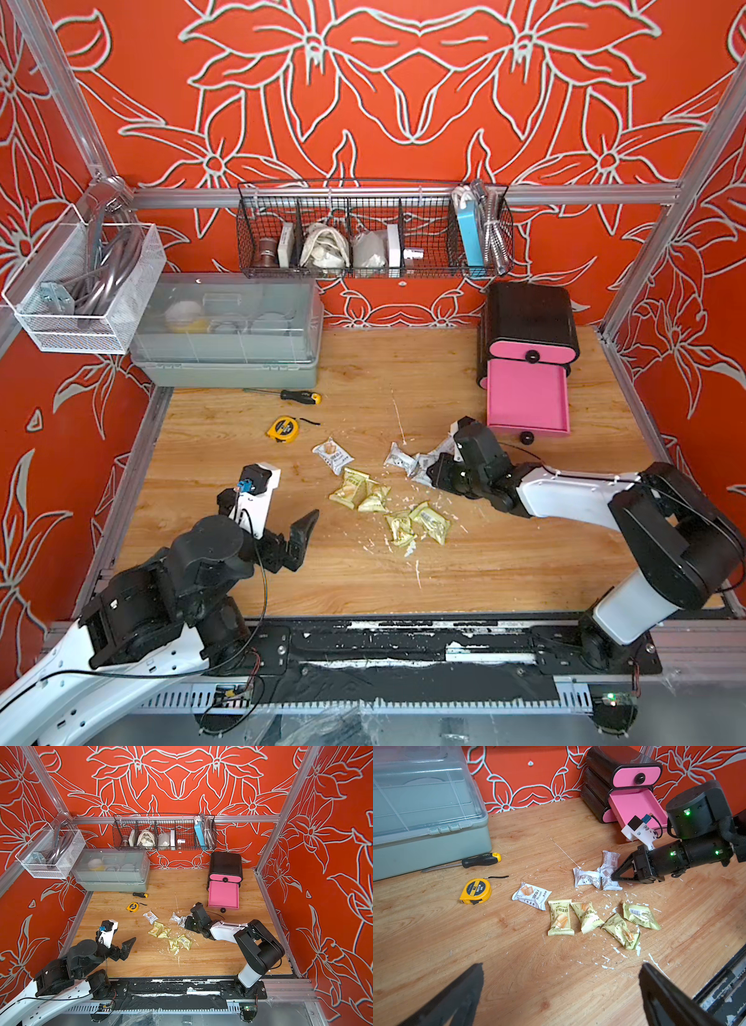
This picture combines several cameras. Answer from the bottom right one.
The screwdriver @ (481, 859) is how far from the camera (cm)?
=> 41.5 cm
Looking at this photo, is point (452, 989) or the yellow tape measure @ (476, 890) farther from where the picture was taken?
=> the yellow tape measure @ (476, 890)
Camera-to-grey lidded bin @ (406, 806) range (cm)?
=> 29.8 cm
What's the straight distance from the grey lidded bin @ (406, 806) over to the screwdriver @ (481, 859) (cm)?
=> 16.6 cm
